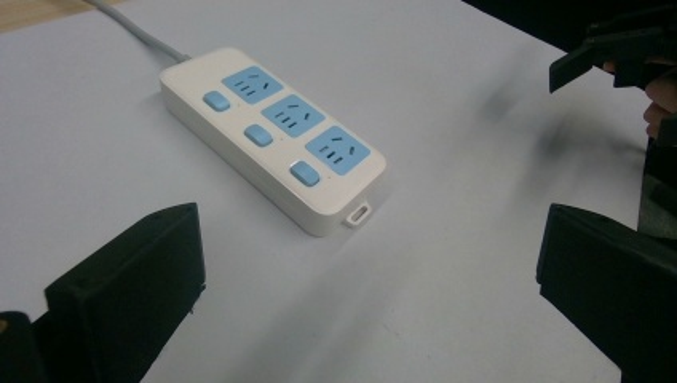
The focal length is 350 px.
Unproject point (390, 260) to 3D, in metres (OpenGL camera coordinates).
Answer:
(0.034, -0.045, -0.228)

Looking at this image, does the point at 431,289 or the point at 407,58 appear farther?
the point at 407,58

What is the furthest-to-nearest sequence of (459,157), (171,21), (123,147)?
1. (171,21)
2. (459,157)
3. (123,147)

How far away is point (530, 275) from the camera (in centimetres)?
24.4

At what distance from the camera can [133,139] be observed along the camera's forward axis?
0.24 m

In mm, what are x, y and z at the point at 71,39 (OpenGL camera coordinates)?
(-223, 127, -286)

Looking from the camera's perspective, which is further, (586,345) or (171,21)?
(171,21)

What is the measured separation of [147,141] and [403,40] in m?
0.29

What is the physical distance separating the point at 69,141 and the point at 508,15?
592 mm

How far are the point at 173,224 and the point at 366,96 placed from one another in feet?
0.90

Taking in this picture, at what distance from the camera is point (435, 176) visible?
28.1 centimetres

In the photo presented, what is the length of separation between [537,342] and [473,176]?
13.1 centimetres

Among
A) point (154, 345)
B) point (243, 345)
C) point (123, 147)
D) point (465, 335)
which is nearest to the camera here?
point (154, 345)

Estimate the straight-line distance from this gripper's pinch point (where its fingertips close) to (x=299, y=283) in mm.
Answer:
109

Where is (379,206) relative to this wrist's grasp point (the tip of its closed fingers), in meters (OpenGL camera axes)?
(0.020, -0.003, -0.138)

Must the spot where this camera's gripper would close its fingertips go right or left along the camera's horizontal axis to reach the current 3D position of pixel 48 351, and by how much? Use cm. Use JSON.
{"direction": "left", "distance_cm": 5.5}

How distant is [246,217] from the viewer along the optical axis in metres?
0.22

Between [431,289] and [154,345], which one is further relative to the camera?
[431,289]

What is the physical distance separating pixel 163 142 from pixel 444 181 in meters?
0.21

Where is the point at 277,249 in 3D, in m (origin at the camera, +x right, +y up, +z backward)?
(-0.038, -0.036, -0.215)

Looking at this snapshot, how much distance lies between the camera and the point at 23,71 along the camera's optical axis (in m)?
0.26

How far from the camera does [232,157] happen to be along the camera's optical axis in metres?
0.23

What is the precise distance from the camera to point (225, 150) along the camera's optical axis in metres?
0.23

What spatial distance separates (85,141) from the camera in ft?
0.76

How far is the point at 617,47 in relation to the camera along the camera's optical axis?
0.27 m

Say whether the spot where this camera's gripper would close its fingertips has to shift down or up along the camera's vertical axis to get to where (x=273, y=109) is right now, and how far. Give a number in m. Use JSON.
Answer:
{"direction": "up", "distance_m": 0.066}

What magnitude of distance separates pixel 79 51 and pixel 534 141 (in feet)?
1.35
